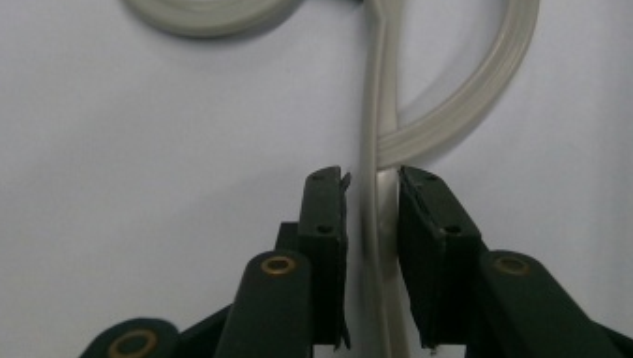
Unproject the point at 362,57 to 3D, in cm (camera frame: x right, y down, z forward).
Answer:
(1.3, -3.4, 11.4)

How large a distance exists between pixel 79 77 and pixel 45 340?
72mm

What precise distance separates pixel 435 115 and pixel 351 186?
0.027 metres

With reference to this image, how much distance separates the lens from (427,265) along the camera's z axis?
0.075 metres

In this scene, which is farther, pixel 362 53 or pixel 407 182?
pixel 362 53

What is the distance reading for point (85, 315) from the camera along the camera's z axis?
105 millimetres

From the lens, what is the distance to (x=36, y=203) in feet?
0.366

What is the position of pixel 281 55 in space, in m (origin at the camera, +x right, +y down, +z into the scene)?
(-0.010, -0.037, 0.123)

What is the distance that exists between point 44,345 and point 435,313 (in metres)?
0.096

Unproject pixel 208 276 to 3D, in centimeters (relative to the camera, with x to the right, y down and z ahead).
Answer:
(-2.8, 2.6, 10.8)

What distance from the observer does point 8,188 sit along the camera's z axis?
0.368ft

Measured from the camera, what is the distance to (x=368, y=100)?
0.100 metres

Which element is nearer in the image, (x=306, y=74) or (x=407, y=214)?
(x=407, y=214)

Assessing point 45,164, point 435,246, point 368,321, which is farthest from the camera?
point 45,164

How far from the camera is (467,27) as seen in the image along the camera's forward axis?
0.111 m

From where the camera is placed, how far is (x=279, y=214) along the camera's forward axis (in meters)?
0.107

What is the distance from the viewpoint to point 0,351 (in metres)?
0.103

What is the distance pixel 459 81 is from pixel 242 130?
6.1 cm

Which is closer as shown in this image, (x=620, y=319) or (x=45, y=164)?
(x=620, y=319)

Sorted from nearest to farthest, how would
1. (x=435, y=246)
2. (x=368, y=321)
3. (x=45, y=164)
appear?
(x=435, y=246) < (x=368, y=321) < (x=45, y=164)

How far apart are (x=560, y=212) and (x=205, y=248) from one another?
100 mm

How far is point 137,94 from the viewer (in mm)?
119

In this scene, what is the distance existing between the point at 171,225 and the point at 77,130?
0.039 m
